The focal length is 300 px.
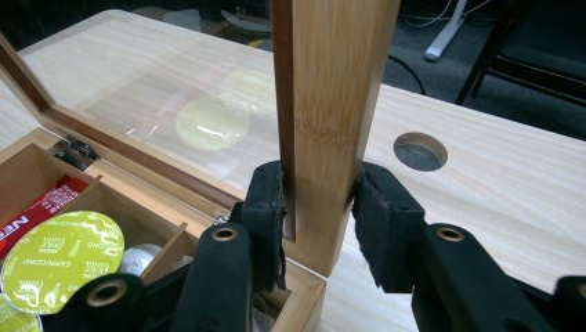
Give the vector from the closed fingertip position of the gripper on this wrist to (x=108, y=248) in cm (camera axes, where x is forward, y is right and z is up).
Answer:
(4.7, -10.7, -3.7)

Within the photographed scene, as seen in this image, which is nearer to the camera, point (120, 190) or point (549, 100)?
point (120, 190)

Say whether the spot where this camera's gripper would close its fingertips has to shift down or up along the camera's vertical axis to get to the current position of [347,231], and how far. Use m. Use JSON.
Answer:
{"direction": "down", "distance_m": 0.046}

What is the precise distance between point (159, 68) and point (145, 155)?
249 millimetres

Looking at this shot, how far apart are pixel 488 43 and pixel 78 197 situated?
1.01 metres

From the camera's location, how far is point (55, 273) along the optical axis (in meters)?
0.15

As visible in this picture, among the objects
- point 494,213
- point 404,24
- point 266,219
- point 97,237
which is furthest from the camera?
point 404,24

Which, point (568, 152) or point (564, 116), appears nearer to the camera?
point (568, 152)

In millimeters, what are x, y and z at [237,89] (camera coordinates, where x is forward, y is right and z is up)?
(356, -66, 91)

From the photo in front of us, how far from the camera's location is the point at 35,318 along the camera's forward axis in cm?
14.1

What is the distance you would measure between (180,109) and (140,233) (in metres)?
0.17

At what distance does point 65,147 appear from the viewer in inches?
7.96

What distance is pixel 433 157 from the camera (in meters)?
0.29

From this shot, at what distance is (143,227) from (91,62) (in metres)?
0.33

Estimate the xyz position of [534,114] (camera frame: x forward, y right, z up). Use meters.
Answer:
(1.216, 0.987, 0.210)

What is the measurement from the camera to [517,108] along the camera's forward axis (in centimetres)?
123.7

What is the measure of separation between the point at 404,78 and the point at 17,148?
143.6 centimetres

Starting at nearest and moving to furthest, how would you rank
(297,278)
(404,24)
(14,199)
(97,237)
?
(297,278) < (97,237) < (14,199) < (404,24)

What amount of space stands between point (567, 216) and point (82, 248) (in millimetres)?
341

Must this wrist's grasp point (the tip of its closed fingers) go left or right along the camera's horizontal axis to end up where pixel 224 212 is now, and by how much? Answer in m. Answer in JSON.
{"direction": "left", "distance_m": 0.046}

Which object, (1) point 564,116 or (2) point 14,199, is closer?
(2) point 14,199

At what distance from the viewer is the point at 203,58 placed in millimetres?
400

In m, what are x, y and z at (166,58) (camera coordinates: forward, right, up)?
(0.404, -0.170, 0.144)

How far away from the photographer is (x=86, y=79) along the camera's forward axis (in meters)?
0.38

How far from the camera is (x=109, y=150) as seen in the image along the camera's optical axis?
0.609ft

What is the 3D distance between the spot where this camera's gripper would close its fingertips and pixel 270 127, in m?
0.21

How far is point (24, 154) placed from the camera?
0.665ft
